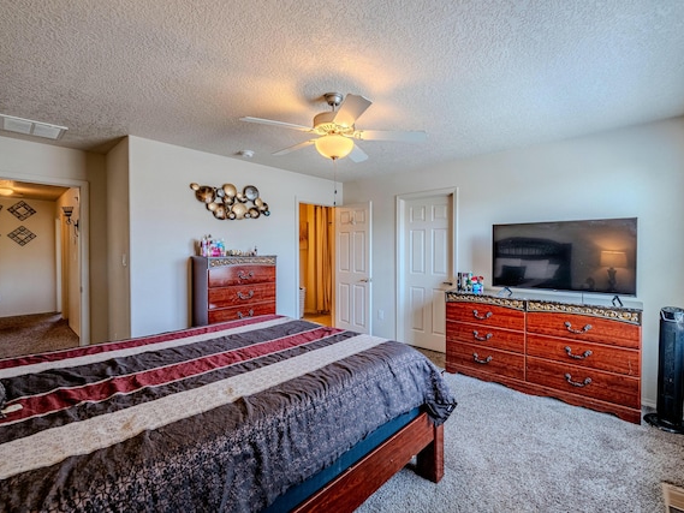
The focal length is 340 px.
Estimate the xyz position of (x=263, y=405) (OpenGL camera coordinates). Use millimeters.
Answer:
(-279, -539, -1232)

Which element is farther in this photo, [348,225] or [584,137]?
[348,225]

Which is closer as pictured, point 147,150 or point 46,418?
point 46,418

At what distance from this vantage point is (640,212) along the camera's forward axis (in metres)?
2.72

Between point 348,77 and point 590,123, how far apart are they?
83.5 inches

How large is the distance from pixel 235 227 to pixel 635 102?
3.85m

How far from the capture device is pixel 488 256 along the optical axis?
364cm

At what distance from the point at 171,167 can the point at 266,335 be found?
91.5 inches

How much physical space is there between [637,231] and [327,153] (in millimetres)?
2621

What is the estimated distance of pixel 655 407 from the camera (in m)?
2.65

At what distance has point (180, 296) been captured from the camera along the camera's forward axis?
3.61 m

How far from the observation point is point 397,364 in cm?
174

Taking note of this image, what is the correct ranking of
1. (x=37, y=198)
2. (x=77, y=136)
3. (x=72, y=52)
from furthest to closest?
(x=37, y=198), (x=77, y=136), (x=72, y=52)

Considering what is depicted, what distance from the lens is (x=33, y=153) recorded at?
3.41 meters

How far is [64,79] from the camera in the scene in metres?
2.17

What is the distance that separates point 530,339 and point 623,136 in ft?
6.32

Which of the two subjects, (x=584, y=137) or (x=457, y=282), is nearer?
(x=584, y=137)

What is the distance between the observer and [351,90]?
7.24 ft

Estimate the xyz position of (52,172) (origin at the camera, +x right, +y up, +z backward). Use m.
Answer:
(-2.91, 0.85, -3.54)

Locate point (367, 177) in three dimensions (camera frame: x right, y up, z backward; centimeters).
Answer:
(37, 114, -480)

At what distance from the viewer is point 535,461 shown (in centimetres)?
202

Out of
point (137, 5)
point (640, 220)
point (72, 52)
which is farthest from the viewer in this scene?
point (640, 220)

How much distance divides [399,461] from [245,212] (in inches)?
128
